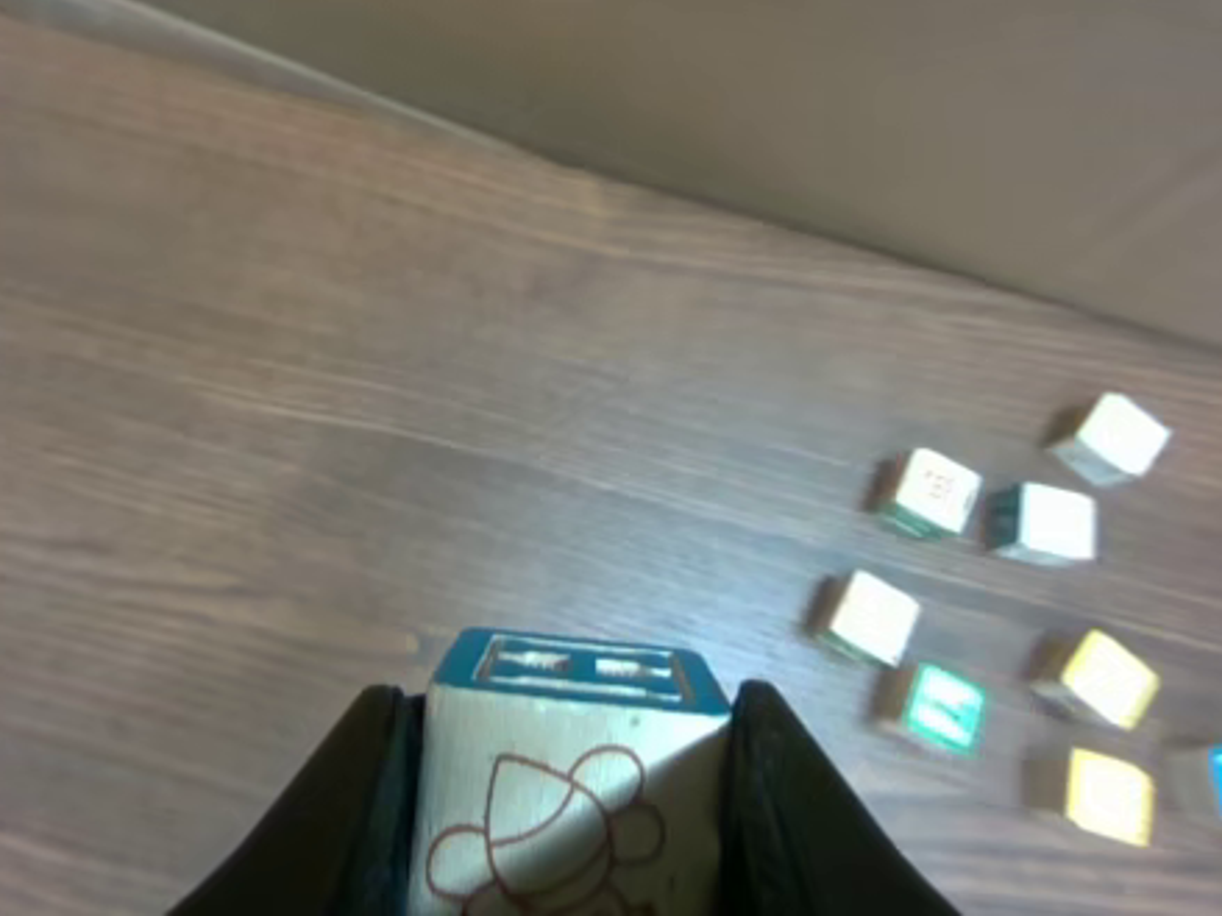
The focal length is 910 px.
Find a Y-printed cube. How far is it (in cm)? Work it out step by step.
Location: (1117, 438)
Opposite edges: (1083, 474), (1144, 413)
Apparent span = √((1144 − 1083)² + (474 − 413)²) = 86 px
True span ≈ 4.0 cm
Depth = focal length × true span / apparent span = 910 × 4.0 / 86 = 42.3 cm
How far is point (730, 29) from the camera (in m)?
0.38
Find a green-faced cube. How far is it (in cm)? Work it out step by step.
Location: (933, 485)
Opposite edges: (890, 477), (967, 516)
Apparent span = √((967 − 890)² + (516 − 477)²) = 86 px
True span ≈ 3.8 cm
Depth = focal length × true span / apparent span = 910 × 3.8 / 86 = 40.2 cm
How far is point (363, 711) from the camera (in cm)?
8.5
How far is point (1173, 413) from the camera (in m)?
0.47
